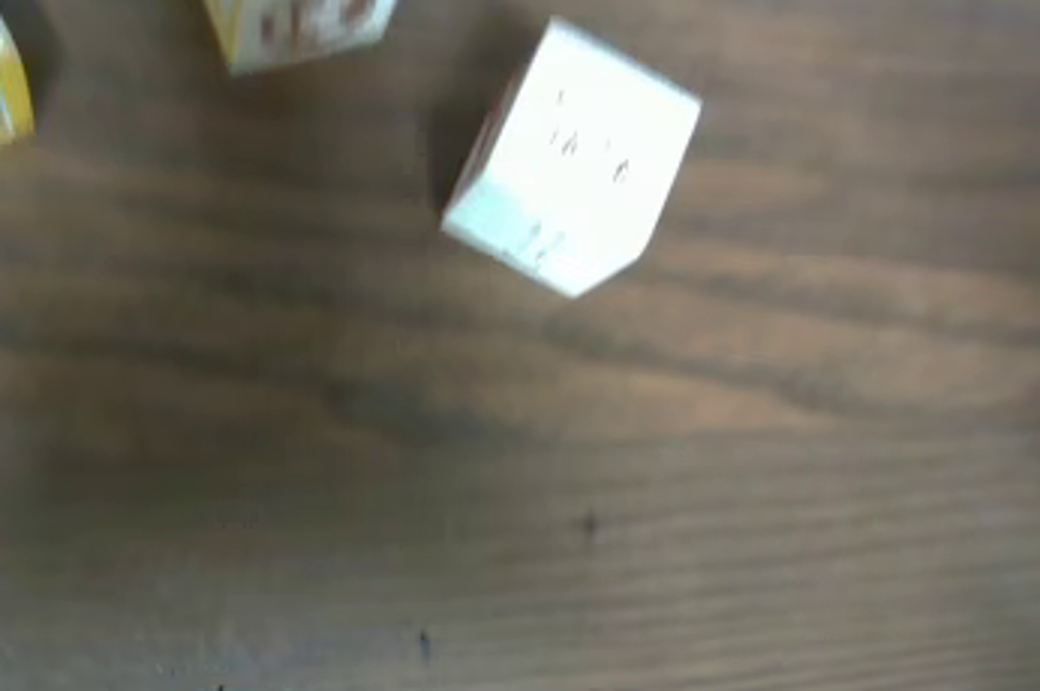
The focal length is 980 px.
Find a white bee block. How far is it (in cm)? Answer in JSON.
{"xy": [572, 166], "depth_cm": 15.9}
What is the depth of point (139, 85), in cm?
17.4
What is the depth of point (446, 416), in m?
0.180
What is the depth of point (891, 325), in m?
0.206
